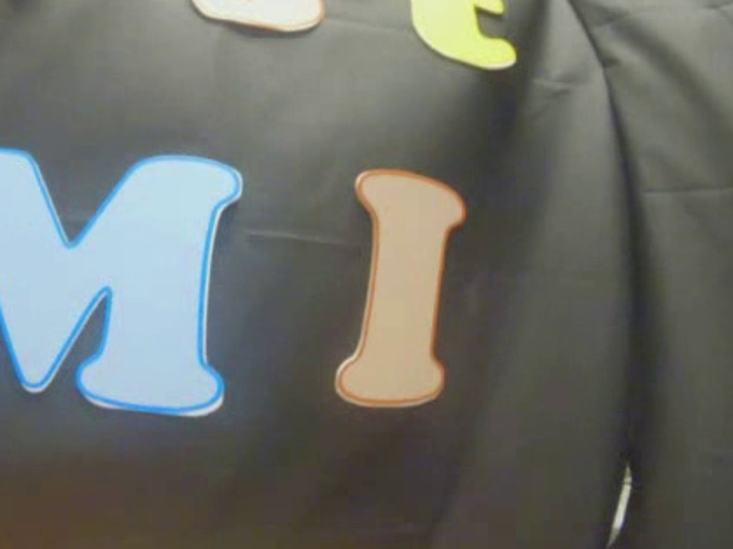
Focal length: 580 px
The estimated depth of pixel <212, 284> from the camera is 55.6 centimeters.
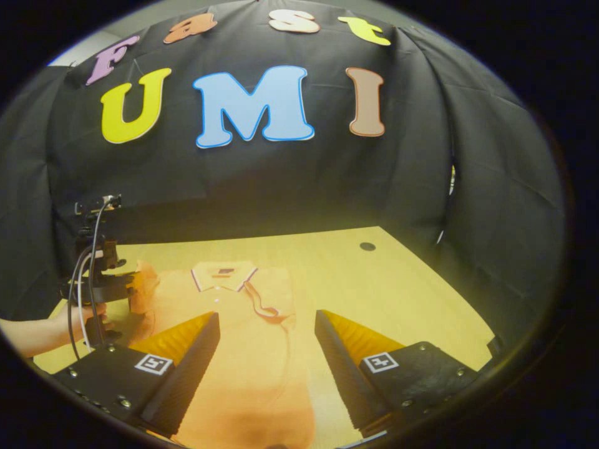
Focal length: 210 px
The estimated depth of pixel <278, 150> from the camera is 55.1 centimeters.
